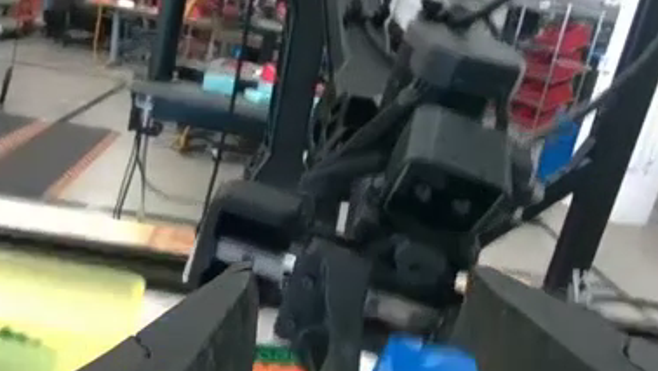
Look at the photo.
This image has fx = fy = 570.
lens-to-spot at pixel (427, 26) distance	0.296 m.
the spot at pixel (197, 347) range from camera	0.070 m.
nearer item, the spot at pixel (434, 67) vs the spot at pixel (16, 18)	The spot at pixel (434, 67).
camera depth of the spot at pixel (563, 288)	0.669 m.
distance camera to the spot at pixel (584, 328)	0.078 m.
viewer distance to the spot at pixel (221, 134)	1.056 m.
